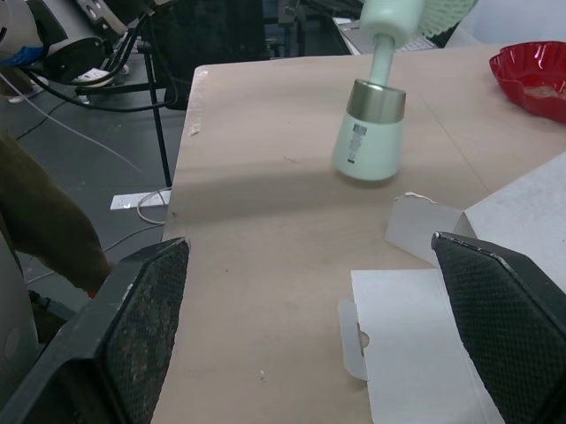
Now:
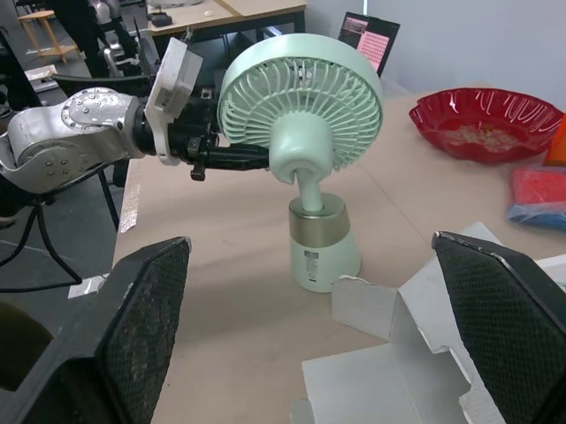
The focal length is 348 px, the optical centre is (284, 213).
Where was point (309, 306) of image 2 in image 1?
[362, 226]
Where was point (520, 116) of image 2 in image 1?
out of view
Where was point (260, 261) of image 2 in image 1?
[318, 179]
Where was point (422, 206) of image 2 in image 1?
[486, 154]
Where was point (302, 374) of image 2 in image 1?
[350, 281]
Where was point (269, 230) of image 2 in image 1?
[328, 154]
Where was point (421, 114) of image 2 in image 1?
[502, 63]
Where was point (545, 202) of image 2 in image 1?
out of view
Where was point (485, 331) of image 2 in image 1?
on the gripper
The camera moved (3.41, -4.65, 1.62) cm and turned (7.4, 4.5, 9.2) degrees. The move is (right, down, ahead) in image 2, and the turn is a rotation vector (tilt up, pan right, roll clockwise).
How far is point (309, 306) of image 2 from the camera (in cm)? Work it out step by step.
Match in image 1: (362, 226)
Lens distortion: small
Without the rotation = (362, 226) rotated by (-7.4, -4.5, -9.2) degrees = (339, 260)
Disparity in y = 260 − 306 = -46 px
Pixels from centre = 260 − 213 = 47 px
Depth = (focal length × move down − pixels from centre × move ahead) ÷ disparity = (348 × (-4.65) − 47 × 1.62) ÷ (-46) = (-1618.2 − 76.14) ÷ (-46) = -1694.34 ÷ (-46) = 36.8 cm
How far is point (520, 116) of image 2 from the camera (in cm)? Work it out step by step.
Match in image 1: out of view, so can't triangulate
Depth ≈ 58.5 cm
